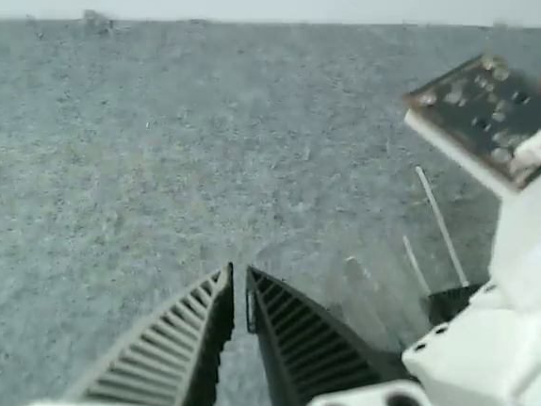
At what distance from the camera does the spot at pixel (x=329, y=183) appear?

The depth is 26.5 cm.

From the camera, how far is the spot at pixel (x=376, y=186)?

The spot at pixel (x=376, y=186) sits about 26.3 cm away.

How far does the camera sit from the spot at pixel (x=366, y=376)?

That's 8.1 cm.

